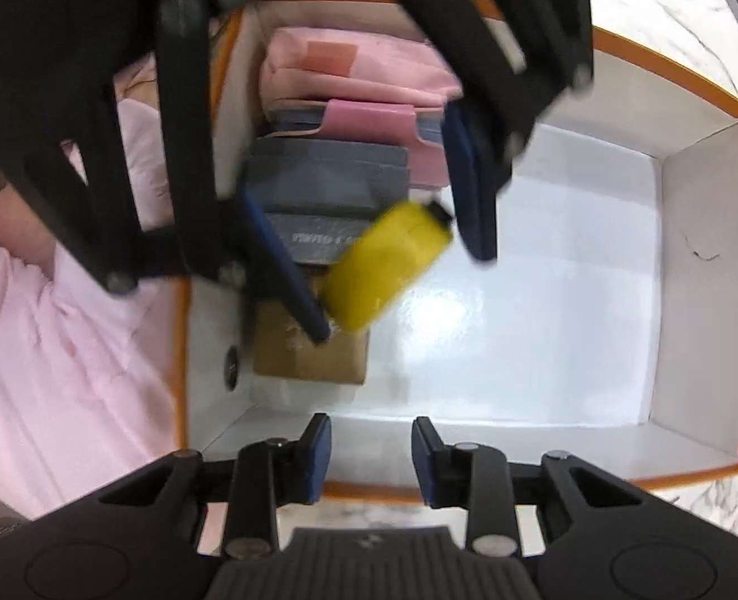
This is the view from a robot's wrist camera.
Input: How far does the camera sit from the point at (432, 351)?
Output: Roughly 25.8cm from the viewpoint.
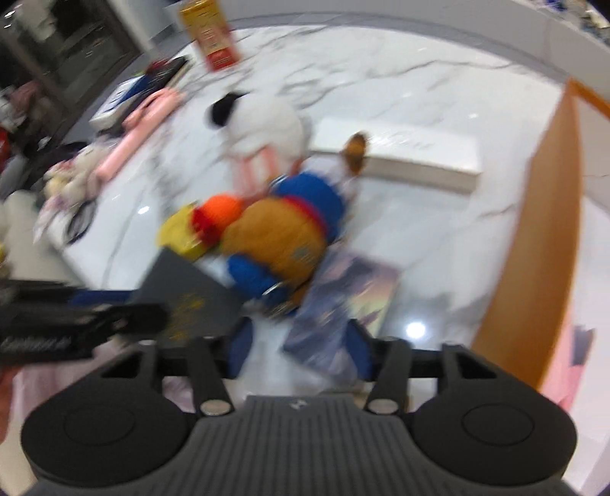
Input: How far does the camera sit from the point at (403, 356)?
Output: Roughly 8.0cm from the viewpoint.
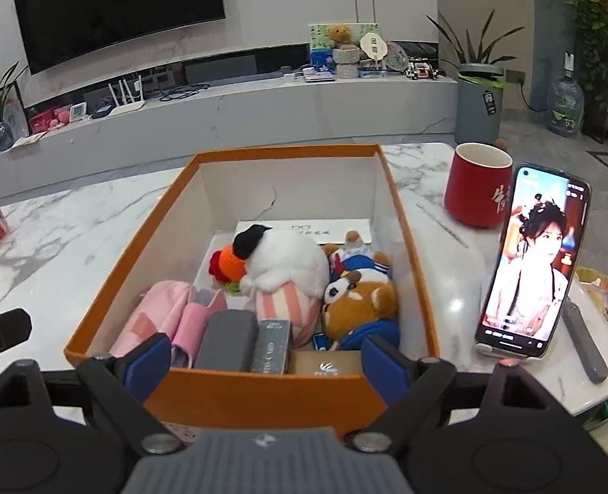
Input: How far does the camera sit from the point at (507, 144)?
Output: Roughly 165.1cm from the viewpoint.
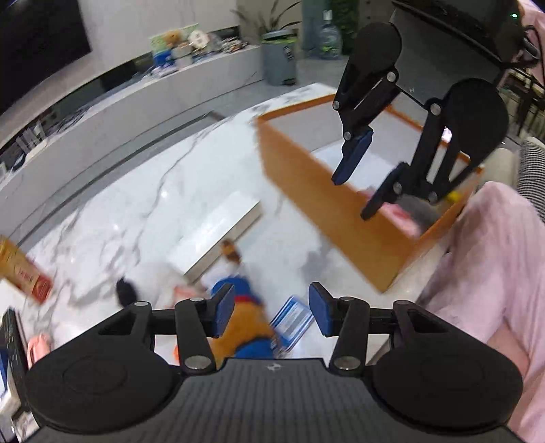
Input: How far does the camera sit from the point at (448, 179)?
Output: Roughly 13.7cm from the viewpoint.
